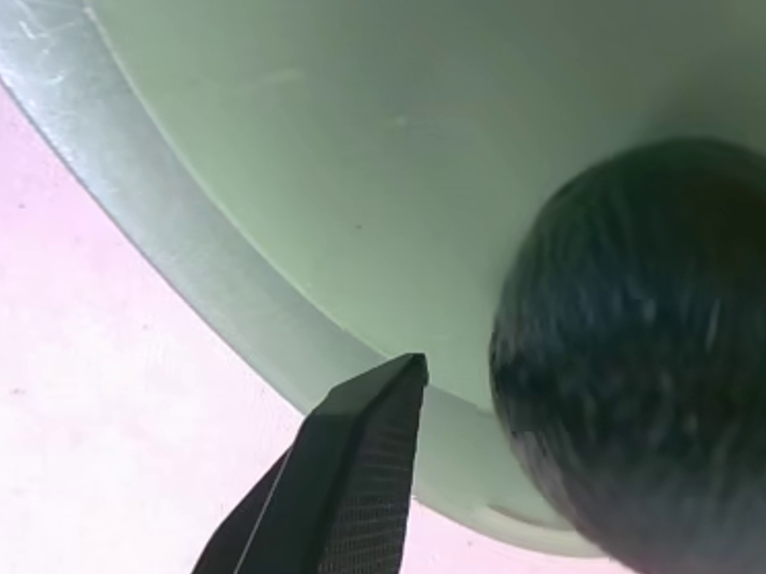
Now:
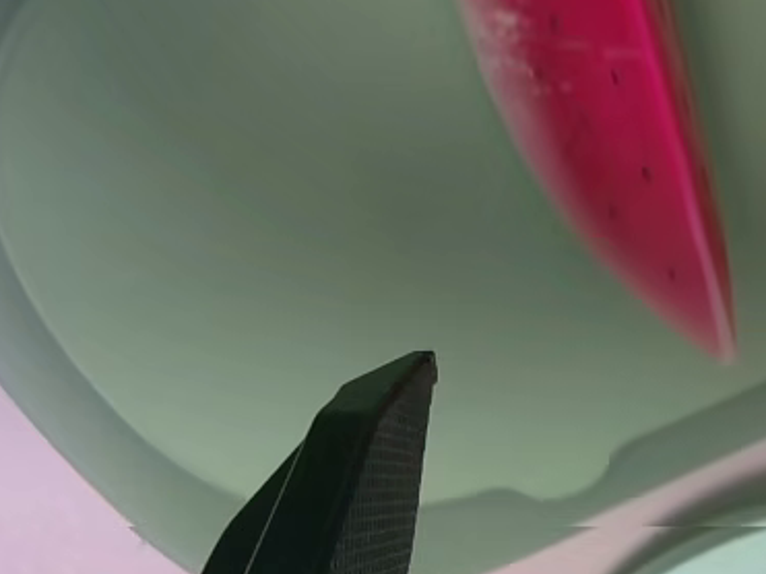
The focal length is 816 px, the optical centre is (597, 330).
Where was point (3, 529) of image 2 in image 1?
[231, 468]
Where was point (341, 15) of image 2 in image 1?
out of view
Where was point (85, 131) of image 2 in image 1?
out of view
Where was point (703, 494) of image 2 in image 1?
out of view
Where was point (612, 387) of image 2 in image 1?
out of view
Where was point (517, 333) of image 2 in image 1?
out of view
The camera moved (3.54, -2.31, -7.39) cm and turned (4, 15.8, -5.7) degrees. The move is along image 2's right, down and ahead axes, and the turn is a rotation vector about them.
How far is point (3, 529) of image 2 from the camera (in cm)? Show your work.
Match in image 1: (231, 468)
Lens distortion: too large to triangulate
Depth ≈ 21.4 cm
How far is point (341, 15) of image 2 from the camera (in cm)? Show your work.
Match in image 1: out of view, so can't triangulate
Depth ≈ 18.2 cm
